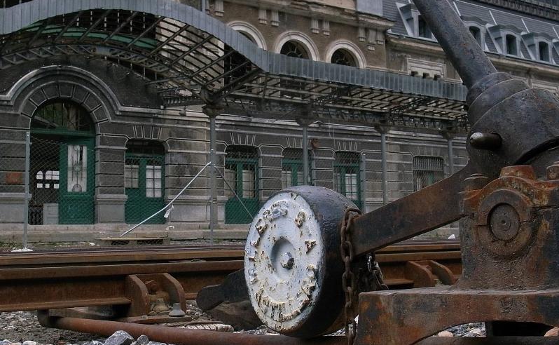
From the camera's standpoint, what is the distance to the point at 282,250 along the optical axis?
341cm

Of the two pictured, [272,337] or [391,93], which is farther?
[391,93]

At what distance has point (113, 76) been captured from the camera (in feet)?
68.9

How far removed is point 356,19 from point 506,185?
25690 mm

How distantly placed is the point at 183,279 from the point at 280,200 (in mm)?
3084

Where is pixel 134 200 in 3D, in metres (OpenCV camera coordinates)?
(-4.55, 0.86, 21.75)

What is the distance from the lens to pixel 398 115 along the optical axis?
20.5 metres

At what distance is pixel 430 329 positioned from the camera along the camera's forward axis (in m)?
2.71

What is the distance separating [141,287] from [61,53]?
11.3 metres

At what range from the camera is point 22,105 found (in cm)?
1943

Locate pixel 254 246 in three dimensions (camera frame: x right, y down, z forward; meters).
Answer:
(-0.13, 0.38, 3.59)

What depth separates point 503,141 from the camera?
2908mm

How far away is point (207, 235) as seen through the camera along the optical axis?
19.2 m

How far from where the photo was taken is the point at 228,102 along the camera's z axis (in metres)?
18.4

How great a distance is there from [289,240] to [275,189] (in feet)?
69.2

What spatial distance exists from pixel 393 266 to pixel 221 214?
53.2 feet

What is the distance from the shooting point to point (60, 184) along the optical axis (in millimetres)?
20256

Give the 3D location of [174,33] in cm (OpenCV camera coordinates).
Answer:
(-229, -305, 1504)

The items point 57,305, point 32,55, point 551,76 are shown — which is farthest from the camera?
point 551,76

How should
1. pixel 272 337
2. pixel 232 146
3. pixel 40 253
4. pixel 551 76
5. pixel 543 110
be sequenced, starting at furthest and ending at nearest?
pixel 551 76 → pixel 232 146 → pixel 40 253 → pixel 272 337 → pixel 543 110

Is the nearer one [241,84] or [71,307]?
[71,307]

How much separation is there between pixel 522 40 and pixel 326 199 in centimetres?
3633

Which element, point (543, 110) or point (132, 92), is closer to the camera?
point (543, 110)
